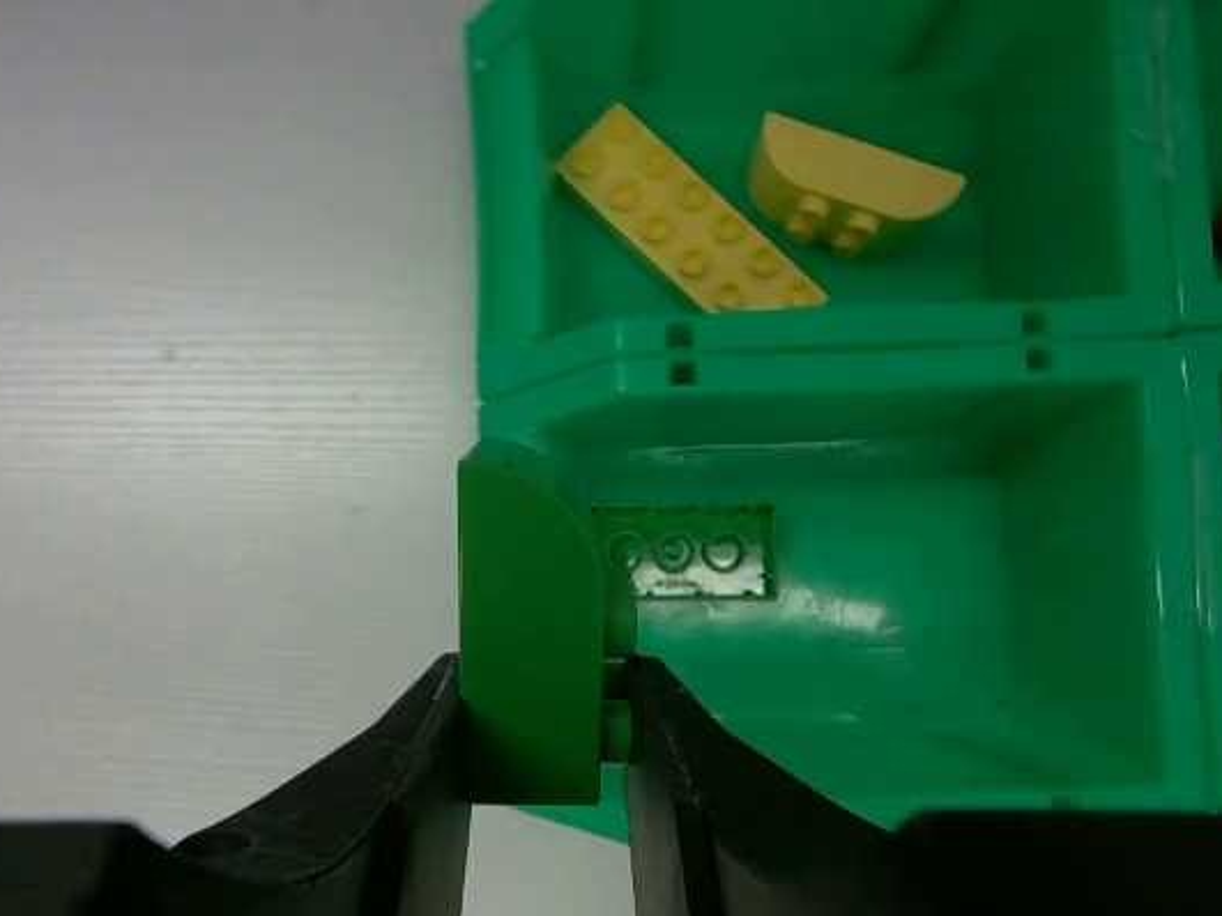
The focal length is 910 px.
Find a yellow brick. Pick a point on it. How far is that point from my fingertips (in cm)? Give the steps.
Where the fingertips would meet: pixel (547, 675), depth ≈ 14.9 cm
Yellow brick: pixel (624, 171), depth ≈ 29.3 cm
Forward = object depth − fingertip depth = 29.3 − 14.9 = 14.4 cm
Right of the fingertips ≈ 2.5 cm
Down from the fingertips ≈ -14.3 cm
Straight-line distance = √(forward² + right² + down²) = √(14.4² + 2.5² + (-14.3)²) = 20.4 cm
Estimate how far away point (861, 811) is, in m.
0.215
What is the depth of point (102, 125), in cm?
31.0
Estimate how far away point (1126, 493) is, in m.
0.229
